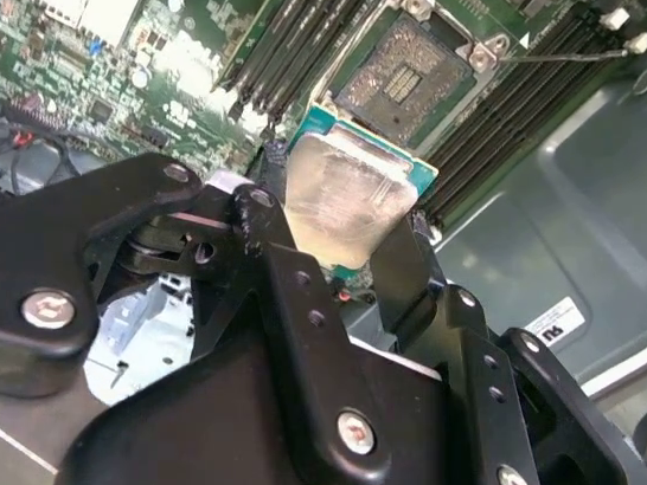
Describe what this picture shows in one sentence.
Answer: A black robotic gripper holds a computer processor with a metal lid near an open socket on a green circuit board.
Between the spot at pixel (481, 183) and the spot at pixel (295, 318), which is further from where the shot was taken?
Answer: the spot at pixel (481, 183)
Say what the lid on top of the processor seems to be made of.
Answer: Metal
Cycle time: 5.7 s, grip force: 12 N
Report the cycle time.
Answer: 5.7 s
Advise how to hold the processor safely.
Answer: Gently, by its edges
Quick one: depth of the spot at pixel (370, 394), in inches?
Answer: 2.8 inches
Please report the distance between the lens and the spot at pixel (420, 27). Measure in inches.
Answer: 9.4 inches
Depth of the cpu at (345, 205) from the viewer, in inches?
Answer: 5.8 inches
